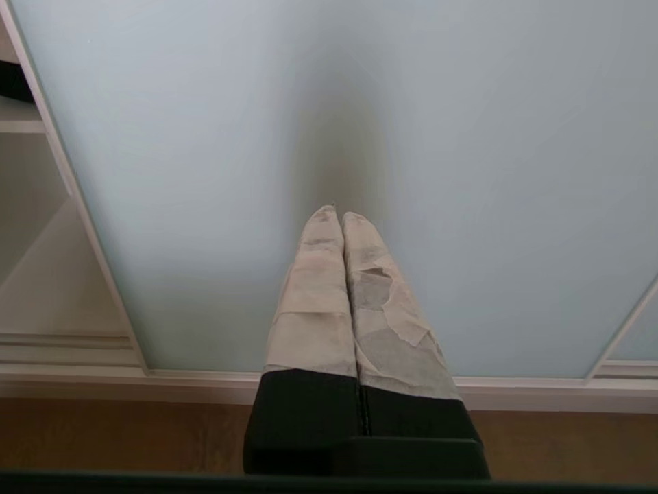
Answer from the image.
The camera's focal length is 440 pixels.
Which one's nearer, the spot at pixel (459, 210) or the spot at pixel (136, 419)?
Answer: The spot at pixel (459, 210).
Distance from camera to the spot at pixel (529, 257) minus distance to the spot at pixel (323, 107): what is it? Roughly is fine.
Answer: About 15cm.
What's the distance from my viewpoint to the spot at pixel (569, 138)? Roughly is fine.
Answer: About 53cm.
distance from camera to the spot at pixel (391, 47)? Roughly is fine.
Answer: About 46cm.
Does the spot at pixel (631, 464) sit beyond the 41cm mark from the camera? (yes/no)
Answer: Yes.
